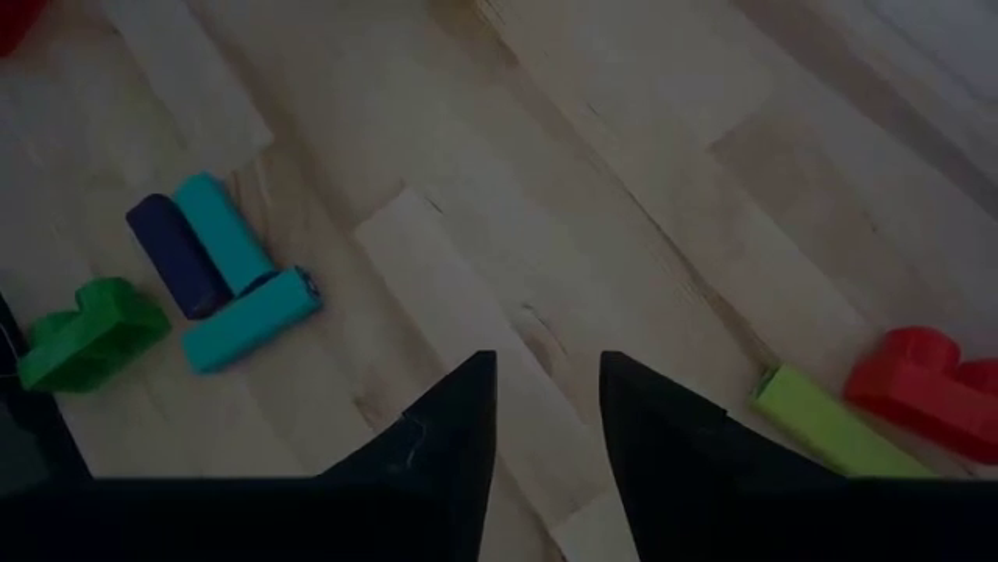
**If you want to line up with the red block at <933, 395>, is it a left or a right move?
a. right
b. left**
a.

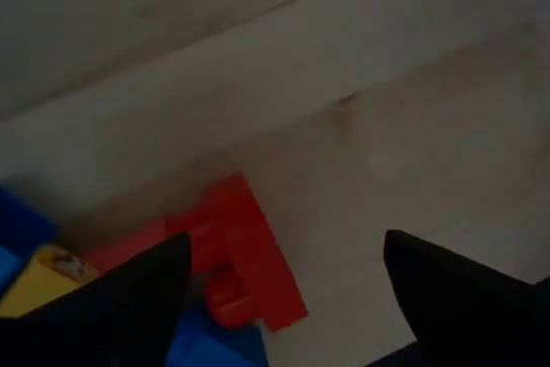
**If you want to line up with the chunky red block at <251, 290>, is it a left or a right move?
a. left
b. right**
a.

